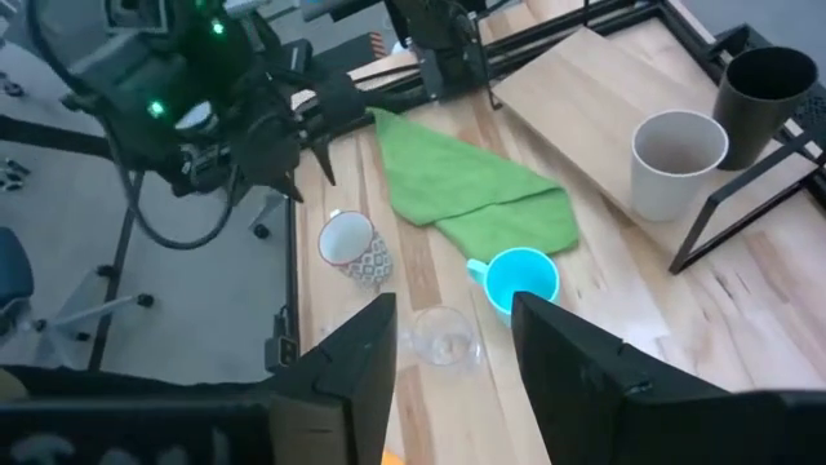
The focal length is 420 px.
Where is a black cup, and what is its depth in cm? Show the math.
Location: (769, 78)
Edges: (722, 82), (781, 125)
Size in pixels = √((781 - 722)² + (125 - 82)²) = 73 px
Physical size ≈ 7.6 cm
Depth = focal length × physical size / size in pixels = 420 × 7.6 / 73 = 43.7 cm
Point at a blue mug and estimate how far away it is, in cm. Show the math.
Location: (520, 270)
Edges: (486, 294), (552, 262)
Size in pixels = √((552 - 486)² + (294 - 262)²) = 73 px
Physical size ≈ 8.8 cm
Depth = focal length × physical size / size in pixels = 420 × 8.8 / 73 = 50.6 cm
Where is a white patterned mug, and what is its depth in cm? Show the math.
Location: (351, 243)
Edges: (326, 225), (391, 269)
Size in pixels = √((391 - 326)² + (269 - 225)²) = 78 px
Physical size ≈ 11.8 cm
Depth = focal length × physical size / size in pixels = 420 × 11.8 / 78 = 63.5 cm
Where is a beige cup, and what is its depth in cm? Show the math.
Location: (680, 140)
Edges: (634, 208), (701, 114)
Size in pixels = √((701 - 634)² + (208 - 114)²) = 115 px
Physical size ≈ 12.5 cm
Depth = focal length × physical size / size in pixels = 420 × 12.5 / 115 = 45.7 cm
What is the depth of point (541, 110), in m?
0.664
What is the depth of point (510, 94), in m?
0.699
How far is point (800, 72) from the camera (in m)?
0.428
